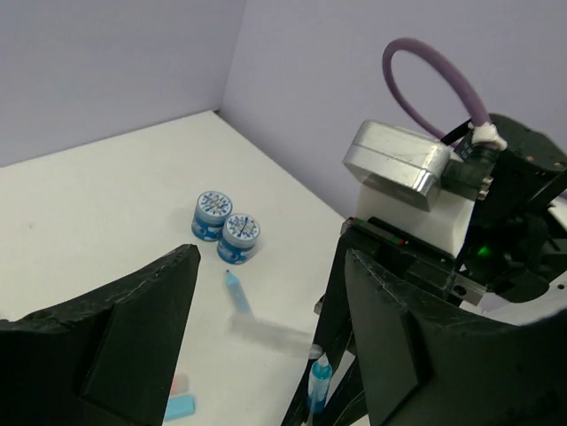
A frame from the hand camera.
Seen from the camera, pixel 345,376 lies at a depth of 18 centimetres.
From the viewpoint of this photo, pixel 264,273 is 64 centimetres away.
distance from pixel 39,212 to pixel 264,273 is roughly 39 centimetres
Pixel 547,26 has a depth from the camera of 51 centimetres.
